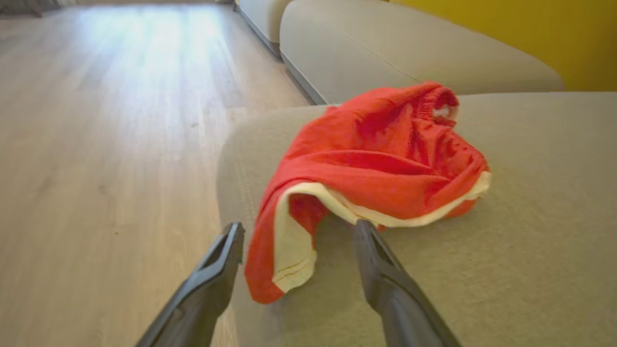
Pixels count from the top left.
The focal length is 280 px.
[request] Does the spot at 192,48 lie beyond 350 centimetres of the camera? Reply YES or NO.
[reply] NO
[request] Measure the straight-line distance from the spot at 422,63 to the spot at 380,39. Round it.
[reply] It comes to 20 centimetres.
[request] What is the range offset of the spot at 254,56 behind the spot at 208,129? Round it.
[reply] 72 centimetres behind.
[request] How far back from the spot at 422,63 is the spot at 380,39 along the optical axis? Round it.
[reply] Just about 15 centimetres.
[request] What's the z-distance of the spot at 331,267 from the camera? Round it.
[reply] Depth: 22 centimetres.
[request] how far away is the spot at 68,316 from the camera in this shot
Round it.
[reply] 50 centimetres from the camera.
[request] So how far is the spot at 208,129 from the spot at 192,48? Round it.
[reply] Just about 108 centimetres.
